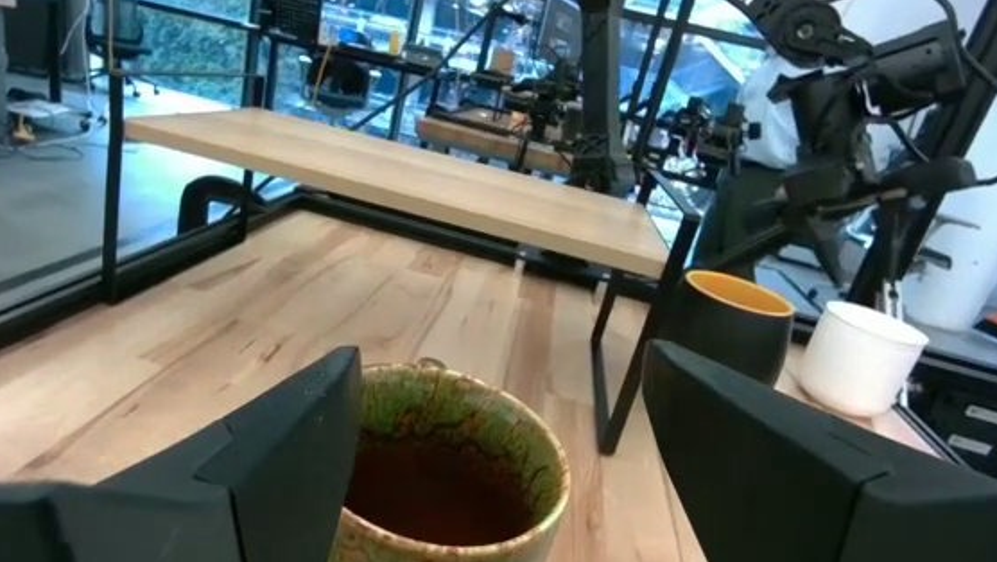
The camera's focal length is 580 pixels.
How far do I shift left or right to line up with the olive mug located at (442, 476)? left by 13 millimeters
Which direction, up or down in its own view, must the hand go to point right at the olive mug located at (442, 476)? down
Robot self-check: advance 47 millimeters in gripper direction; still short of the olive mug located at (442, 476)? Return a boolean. true
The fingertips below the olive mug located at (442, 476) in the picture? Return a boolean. false
